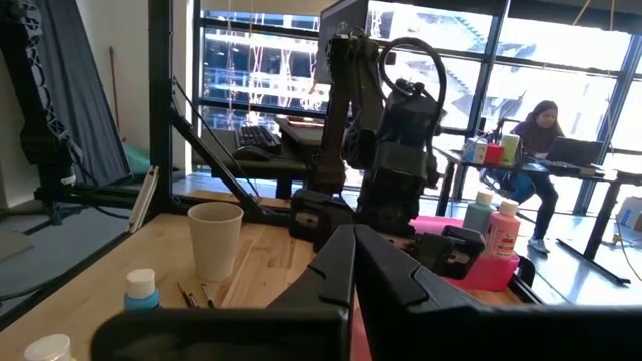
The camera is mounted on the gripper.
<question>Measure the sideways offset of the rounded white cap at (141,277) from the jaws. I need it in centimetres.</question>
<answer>I need to move sideways to line up with the rounded white cap at (141,277), and the move is 20.5 centimetres left.</answer>
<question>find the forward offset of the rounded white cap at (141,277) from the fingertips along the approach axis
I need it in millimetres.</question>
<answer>Looking down the gripper's axis, the fingertips are behind the rounded white cap at (141,277) by 185 millimetres.</answer>
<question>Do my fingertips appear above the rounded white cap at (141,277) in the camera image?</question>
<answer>Yes.</answer>
